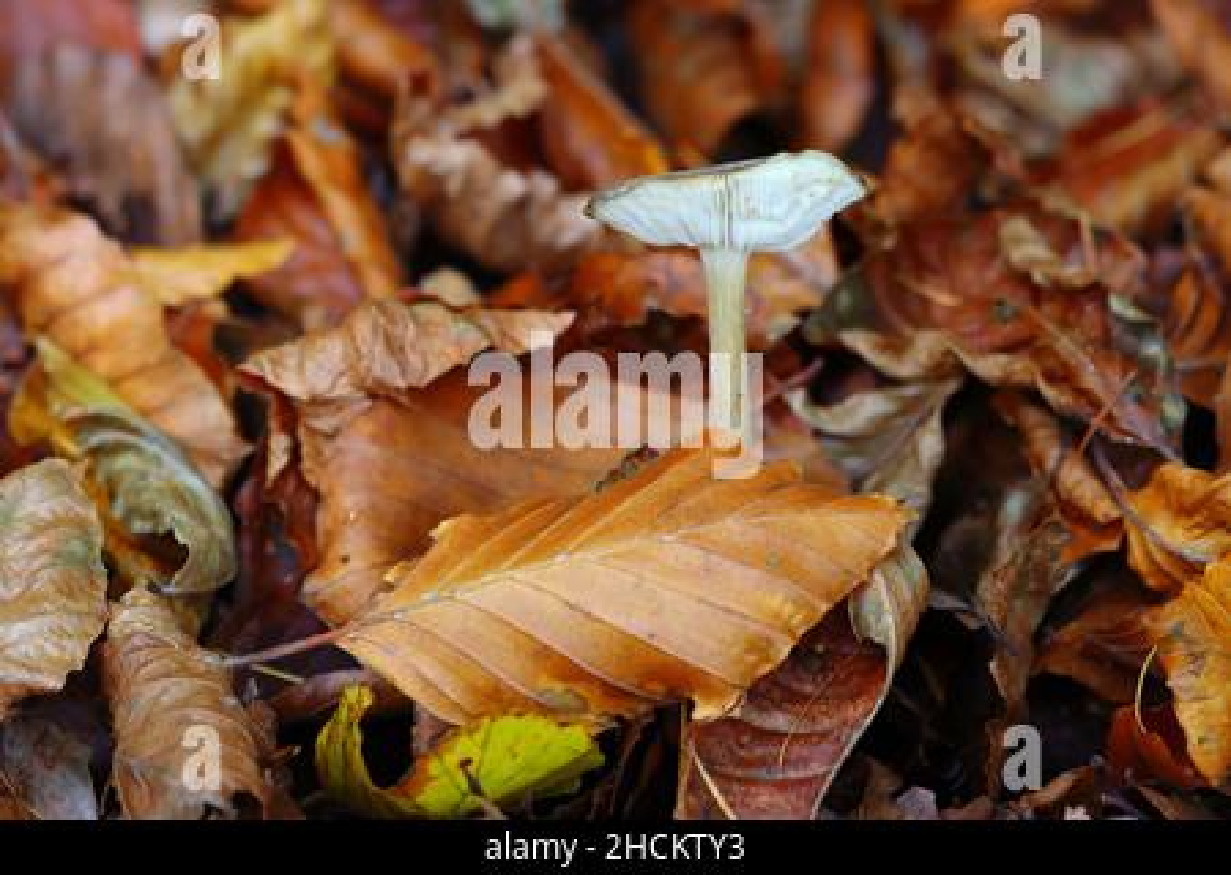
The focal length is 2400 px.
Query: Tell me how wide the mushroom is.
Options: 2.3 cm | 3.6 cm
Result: 3.6 cm
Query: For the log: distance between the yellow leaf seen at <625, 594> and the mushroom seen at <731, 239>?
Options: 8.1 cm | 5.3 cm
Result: 5.3 cm
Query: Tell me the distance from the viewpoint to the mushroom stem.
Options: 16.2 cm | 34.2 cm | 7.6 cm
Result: 34.2 cm
